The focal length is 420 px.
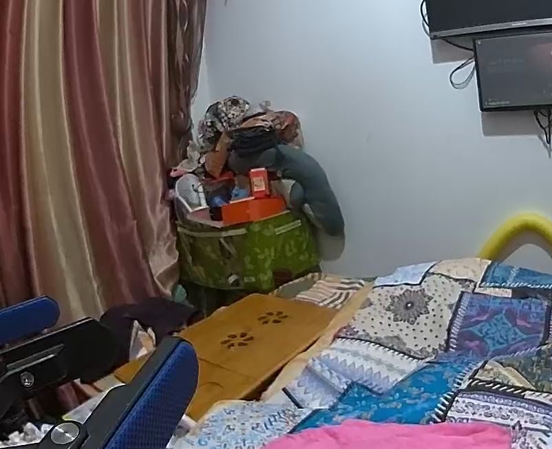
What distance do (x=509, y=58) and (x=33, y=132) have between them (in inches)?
74.29

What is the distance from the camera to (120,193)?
6.071 ft

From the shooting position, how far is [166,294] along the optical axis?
6.181 ft

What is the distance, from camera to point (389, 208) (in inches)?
72.25

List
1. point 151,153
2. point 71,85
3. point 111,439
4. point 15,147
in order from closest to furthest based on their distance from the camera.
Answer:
point 111,439 < point 15,147 < point 71,85 < point 151,153

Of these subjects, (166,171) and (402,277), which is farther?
(166,171)

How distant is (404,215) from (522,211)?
52.2 centimetres

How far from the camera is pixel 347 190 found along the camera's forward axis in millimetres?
1954

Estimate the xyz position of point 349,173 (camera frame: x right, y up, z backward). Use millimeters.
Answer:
(337, 233, -1929)

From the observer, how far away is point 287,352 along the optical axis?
2.917 ft

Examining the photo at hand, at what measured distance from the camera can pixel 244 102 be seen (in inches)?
80.38

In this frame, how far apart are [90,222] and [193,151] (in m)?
0.697

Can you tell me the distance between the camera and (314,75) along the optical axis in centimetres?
194.0

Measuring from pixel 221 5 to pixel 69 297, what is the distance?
1.750 meters

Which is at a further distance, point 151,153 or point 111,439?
point 151,153

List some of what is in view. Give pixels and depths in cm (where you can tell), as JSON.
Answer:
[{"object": "curtains", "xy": [7, 100]}, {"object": "storage bag", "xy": [248, 252], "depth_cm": 178.9}]

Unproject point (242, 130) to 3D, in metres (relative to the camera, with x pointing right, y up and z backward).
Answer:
(-0.163, 0.429, -1.936)

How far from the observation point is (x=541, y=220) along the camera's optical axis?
139.8 centimetres
